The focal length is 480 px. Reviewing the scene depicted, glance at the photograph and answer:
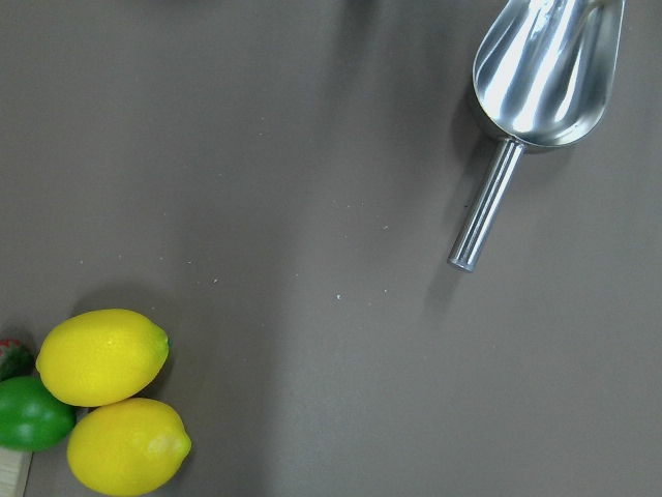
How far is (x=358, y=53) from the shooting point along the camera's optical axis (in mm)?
368

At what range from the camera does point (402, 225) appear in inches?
14.66

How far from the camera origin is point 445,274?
0.373 meters

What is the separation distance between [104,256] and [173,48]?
0.171 meters

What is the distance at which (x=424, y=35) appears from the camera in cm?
36.6

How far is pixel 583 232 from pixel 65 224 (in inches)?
15.92

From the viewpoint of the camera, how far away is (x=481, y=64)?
0.333m

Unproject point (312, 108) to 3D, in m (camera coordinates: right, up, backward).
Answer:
(-0.015, 0.107, -0.370)

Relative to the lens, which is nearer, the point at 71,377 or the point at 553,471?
the point at 71,377

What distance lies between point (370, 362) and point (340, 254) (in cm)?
8.9

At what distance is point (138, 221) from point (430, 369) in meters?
0.258

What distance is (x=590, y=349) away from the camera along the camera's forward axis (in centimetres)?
37.3

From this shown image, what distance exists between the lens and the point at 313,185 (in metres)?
0.372

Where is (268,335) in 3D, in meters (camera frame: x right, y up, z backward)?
(-0.050, -0.070, -0.378)

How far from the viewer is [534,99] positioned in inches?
13.62

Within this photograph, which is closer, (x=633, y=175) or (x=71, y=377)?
(x=71, y=377)
